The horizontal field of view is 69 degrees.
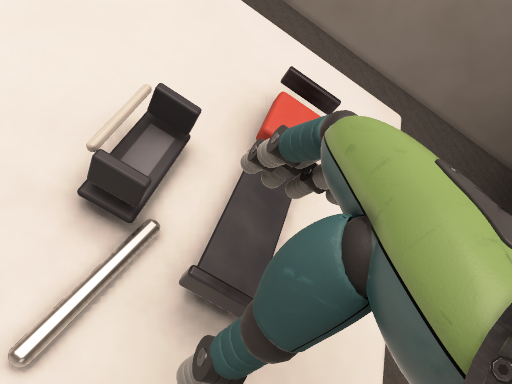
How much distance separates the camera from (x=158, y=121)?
14.45 inches

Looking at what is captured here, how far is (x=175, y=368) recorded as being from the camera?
0.280 m

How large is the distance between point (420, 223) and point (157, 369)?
0.823ft

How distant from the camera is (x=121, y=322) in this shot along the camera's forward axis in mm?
279

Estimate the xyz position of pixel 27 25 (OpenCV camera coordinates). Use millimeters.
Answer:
(-230, -168, 376)

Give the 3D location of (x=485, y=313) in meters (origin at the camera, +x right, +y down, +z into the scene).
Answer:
(0.042, 0.022, 0.068)

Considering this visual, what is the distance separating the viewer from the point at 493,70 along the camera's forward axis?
2207 millimetres

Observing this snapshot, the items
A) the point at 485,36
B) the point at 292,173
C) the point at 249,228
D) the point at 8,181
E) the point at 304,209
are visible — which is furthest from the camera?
the point at 485,36

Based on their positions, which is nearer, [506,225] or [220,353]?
[506,225]

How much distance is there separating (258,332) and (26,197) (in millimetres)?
253

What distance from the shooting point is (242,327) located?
12.5 centimetres

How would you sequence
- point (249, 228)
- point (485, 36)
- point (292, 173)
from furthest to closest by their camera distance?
point (485, 36)
point (249, 228)
point (292, 173)

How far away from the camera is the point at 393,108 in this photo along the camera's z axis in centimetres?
225.2

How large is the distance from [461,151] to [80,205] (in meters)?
2.561

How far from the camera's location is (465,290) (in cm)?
7.1

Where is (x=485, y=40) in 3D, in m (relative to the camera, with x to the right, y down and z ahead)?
(1.295, -0.855, 2.110)

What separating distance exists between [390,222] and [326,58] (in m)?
2.258

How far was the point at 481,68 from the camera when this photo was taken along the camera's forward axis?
2219 millimetres

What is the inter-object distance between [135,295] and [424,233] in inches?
10.18

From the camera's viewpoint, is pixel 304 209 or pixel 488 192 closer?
pixel 304 209

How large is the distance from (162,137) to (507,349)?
1.099 ft

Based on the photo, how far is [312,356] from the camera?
0.339 m

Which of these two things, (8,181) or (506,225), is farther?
(8,181)
